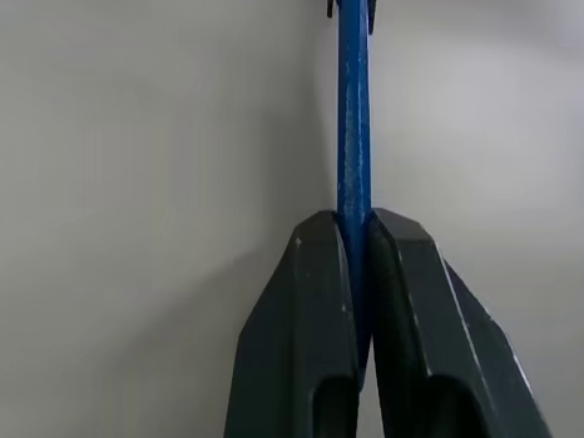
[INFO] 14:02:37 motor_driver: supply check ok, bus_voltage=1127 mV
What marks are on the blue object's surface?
It has small pale scuffs and specks along its surface.
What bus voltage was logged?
1127 mV
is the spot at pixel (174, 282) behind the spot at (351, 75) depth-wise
no
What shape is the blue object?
It is long, thin and straight, like a bar.
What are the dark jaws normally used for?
They are normally used for gripping and holding objects.
